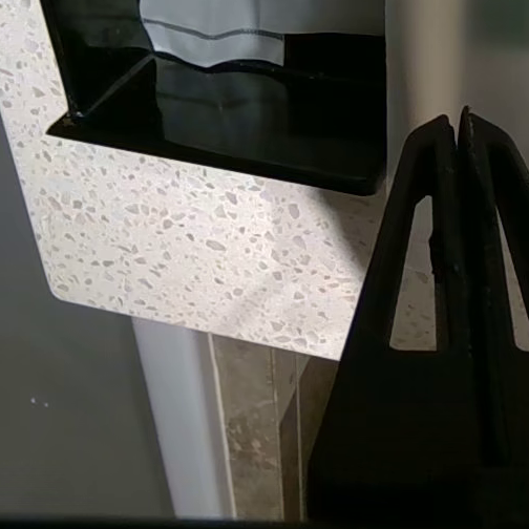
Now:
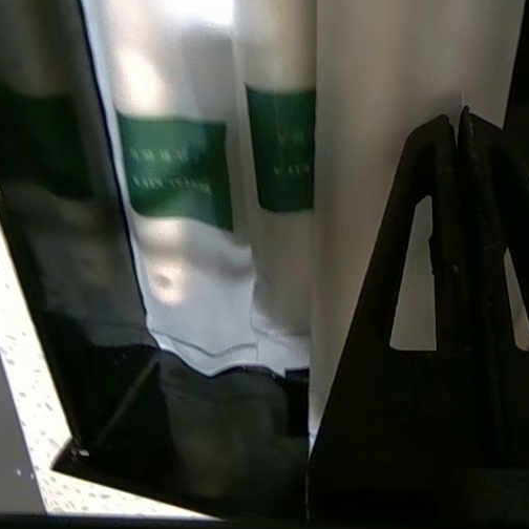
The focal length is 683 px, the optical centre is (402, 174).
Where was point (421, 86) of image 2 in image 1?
out of view
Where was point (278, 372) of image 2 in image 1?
[279, 60]
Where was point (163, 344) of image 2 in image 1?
[157, 42]
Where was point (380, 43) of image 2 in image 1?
out of view
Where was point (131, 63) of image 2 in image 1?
out of view
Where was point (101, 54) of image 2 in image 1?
out of view
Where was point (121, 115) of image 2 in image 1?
out of view
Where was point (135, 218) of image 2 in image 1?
out of view
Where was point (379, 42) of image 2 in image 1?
out of view
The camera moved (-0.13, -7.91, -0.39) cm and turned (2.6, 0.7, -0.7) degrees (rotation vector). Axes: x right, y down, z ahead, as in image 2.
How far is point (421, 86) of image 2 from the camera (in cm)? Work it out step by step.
Match in image 1: out of view, so can't triangulate
Depth ≈ 12.8 cm
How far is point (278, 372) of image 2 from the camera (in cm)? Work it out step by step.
Match in image 1: (279, 60)
Lens distortion: small
Without the rotation = (279, 60) rotated by (-2.6, -0.7, 0.7) degrees = (272, 90)
Disparity in y = 90 − 372 = -282 px
Pixels from centre = 90 − 174 = -84 px
Depth = (focal length × move down − pixels from centre × move ahead) / disparity = (683 × (-7.91) − (-84) × (-0.39)) / (-282) = (-5402.53 − 32.76) / (-282) = -5435.29 / (-282) = 19.3 cm
